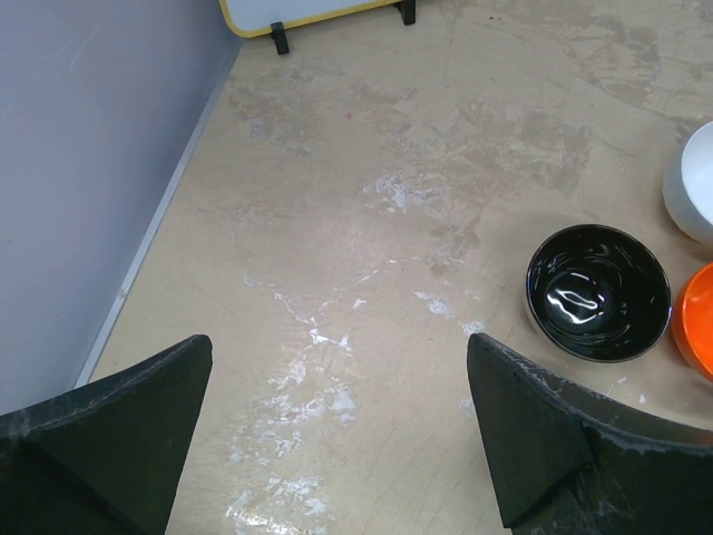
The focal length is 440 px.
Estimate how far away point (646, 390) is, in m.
0.373
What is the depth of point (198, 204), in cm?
43.8
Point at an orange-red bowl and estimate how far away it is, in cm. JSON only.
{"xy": [694, 303], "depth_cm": 36.3}
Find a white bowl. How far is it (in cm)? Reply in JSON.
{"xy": [684, 172], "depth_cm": 35.6}
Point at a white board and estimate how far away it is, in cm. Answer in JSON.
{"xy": [248, 17], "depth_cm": 44.9}
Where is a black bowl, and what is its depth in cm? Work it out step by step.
Pixel: (597, 290)
Edges: (598, 225), (598, 361)
Size in pixels = 361 - 225 = 136 px
True size ≈ 10.9 cm
Distance = focal length · true size / size in pixels = 440 · 10.9 / 136 = 35.3 cm
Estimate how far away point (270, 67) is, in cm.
47.7
